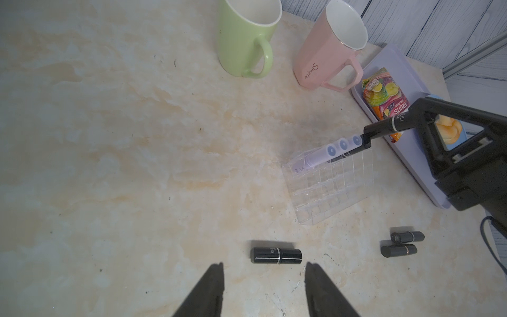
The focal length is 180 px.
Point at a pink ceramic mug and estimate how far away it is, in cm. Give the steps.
Location: (335, 41)
Endpoints: (308, 35), (360, 64)
Size in the image = √((360 − 308)² + (64 − 35)²) = 60 px
Real size ≈ 9.2 cm
Depth = focal length × real size ÷ size in the image = 180 × 9.2 ÷ 60 = 27.6 cm
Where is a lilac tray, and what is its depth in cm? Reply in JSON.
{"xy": [389, 58], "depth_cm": 48.2}
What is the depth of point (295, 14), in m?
0.406
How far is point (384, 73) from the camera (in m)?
0.416
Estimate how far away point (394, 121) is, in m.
0.208
